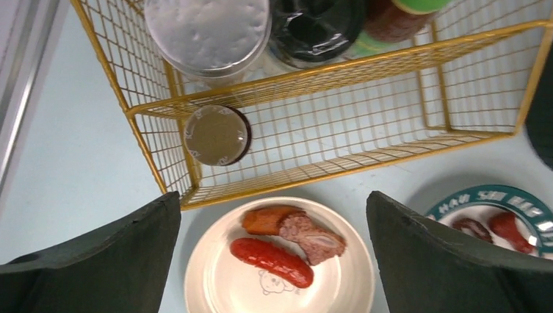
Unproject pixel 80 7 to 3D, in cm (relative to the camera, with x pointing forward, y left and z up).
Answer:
(14.7, 9.2, 6.9)

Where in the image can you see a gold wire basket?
(331, 64)

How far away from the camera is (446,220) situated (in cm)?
35.1

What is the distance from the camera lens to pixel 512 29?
0.185m

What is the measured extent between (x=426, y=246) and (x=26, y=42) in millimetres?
403

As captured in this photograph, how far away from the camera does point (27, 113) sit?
32.5 cm

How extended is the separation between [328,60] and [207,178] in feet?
0.645

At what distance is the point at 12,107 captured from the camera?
32.3 cm

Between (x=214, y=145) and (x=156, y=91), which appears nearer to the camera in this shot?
(x=214, y=145)

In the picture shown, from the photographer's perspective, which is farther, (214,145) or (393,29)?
(393,29)

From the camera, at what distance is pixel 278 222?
32.5cm

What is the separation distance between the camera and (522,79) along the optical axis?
1.145ft

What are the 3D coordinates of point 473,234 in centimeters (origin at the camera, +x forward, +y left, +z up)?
(34.5, -21.7, -8.6)

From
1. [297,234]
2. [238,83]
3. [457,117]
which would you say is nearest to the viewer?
[238,83]

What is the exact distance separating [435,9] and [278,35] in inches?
3.38

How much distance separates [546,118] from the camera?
1.061 feet

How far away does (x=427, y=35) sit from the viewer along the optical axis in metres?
0.325

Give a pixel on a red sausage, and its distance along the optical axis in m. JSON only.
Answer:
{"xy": [272, 261], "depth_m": 0.323}

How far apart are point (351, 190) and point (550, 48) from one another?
264 millimetres
